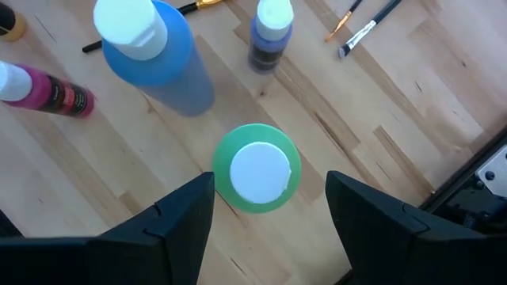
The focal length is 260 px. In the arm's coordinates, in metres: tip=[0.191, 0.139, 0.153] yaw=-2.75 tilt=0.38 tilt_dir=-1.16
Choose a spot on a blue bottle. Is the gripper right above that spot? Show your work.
Blue bottle: pixel (154, 55)
Where the gripper would land: (277, 185)
Error right in the image ~ -0.061 m
Error up in the image ~ 0.063 m
Image right, in the arm's axes = (cos(yaw), sin(yaw)) = (cos(-2.75), sin(-2.75)) = (-0.924, -0.382)
Image up, in the arm's axes = (-sin(yaw), cos(yaw)) = (0.382, -0.924)
Move = error right * image right + error up * image up = -0.061 * (-0.924, -0.382) + 0.063 * (0.382, -0.924) = (0.080, -0.035) m
New position = tip + move = (0.191, 0.139) + (0.080, -0.035) = (0.271, 0.104) m
Distance to move = sqrt(0.080**2 + (-0.035)**2) = 0.087 m
Lined up (within 0.02 m)? 0.087 >= 0.02, so no
